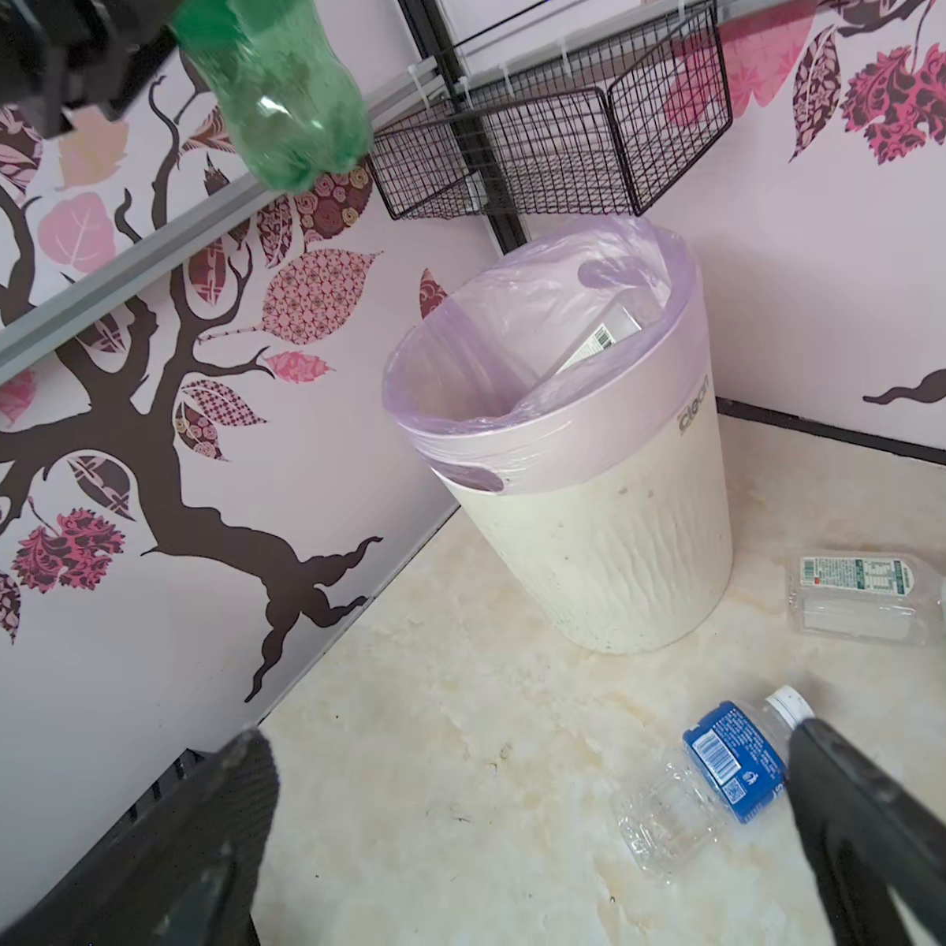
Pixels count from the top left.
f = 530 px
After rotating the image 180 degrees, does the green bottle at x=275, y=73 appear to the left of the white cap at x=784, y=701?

No.

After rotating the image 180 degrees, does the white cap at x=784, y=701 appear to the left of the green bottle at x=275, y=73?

Yes.

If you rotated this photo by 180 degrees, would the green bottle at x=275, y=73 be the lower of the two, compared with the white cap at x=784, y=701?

Yes.

